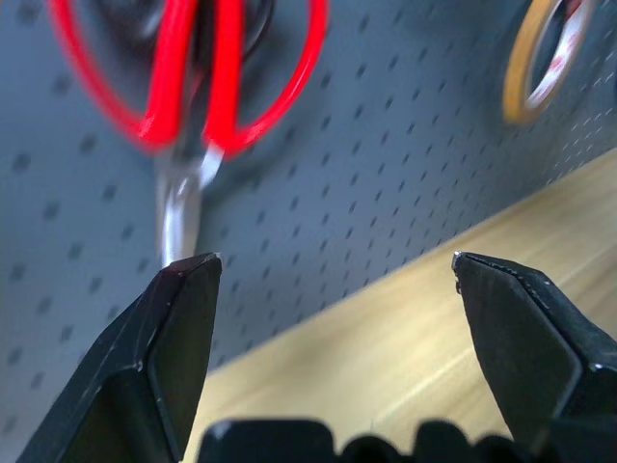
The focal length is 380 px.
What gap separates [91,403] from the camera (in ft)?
0.185

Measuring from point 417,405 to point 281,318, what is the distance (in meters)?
0.121

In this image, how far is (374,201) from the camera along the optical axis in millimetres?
300

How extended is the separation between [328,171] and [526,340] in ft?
0.634

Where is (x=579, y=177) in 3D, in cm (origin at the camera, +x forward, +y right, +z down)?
(47.9, 34.7, -7.0)

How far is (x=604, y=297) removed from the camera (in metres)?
0.336

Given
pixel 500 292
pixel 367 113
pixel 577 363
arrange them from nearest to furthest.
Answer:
1. pixel 577 363
2. pixel 500 292
3. pixel 367 113

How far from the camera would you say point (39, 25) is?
0.432ft

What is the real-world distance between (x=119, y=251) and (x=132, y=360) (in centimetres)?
15.7

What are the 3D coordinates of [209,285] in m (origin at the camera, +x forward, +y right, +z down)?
(0.097, -0.025, 0.013)

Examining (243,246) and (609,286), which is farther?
(609,286)

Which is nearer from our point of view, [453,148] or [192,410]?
[192,410]

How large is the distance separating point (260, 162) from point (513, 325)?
0.168 m

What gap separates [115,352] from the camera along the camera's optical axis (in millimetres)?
63

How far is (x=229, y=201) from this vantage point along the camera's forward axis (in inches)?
8.73

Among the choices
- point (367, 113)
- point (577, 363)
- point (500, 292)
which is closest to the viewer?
point (577, 363)

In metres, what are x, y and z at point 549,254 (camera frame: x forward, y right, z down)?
(0.377, 0.243, 0.021)

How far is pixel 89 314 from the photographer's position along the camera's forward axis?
214 mm

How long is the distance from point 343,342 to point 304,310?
4.2cm

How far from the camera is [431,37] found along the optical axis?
24.1 centimetres

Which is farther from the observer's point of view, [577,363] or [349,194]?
[349,194]

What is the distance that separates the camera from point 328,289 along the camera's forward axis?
12.97 inches

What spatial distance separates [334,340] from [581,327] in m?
0.262
